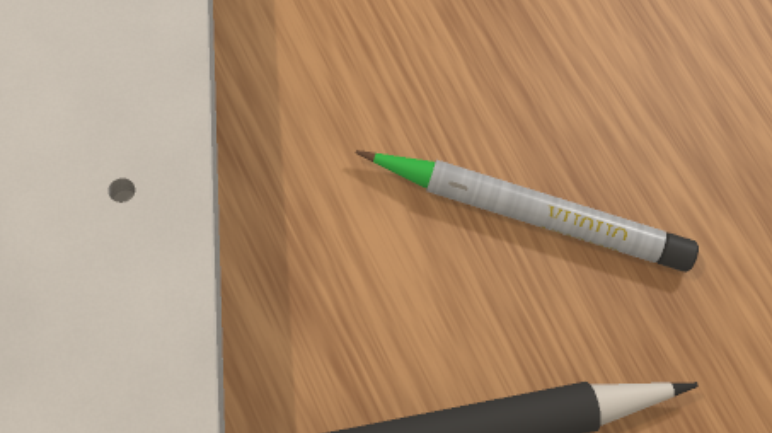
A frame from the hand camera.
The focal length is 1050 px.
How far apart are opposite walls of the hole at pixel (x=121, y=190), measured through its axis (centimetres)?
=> About 0.6 cm.
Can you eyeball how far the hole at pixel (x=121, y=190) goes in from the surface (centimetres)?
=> About 0.7 cm.
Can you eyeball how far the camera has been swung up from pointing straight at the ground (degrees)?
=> About 23 degrees.
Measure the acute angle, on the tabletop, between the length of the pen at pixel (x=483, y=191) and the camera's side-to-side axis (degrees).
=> About 16 degrees.
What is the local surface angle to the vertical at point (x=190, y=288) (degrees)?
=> About 90 degrees.
